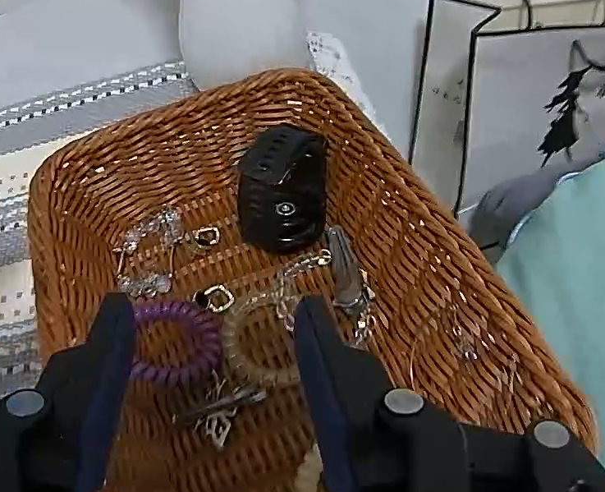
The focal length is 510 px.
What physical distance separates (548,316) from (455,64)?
303 millimetres

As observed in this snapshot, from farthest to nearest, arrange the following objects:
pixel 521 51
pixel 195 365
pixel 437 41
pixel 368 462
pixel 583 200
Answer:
pixel 437 41
pixel 521 51
pixel 583 200
pixel 195 365
pixel 368 462

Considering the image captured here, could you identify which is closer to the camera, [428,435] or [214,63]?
[428,435]

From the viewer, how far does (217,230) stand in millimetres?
295

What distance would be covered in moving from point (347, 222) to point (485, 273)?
9.5 cm

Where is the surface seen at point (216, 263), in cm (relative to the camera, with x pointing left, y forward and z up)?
(4.8, 28.1, -1.0)

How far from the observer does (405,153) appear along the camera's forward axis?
0.598 metres

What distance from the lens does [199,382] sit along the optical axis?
0.753ft

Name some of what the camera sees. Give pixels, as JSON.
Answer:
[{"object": "white lace edging", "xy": [333, 59]}]

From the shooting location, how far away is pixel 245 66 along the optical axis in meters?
0.322

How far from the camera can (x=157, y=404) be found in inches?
8.99

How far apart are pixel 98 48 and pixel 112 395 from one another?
0.403 m

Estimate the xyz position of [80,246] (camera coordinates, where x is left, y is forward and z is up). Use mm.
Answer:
(124, 264, -2)

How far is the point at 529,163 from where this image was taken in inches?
19.56

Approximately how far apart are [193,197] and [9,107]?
0.792ft

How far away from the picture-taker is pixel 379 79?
0.508 m

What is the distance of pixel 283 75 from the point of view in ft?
0.991

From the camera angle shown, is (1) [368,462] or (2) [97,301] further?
(2) [97,301]
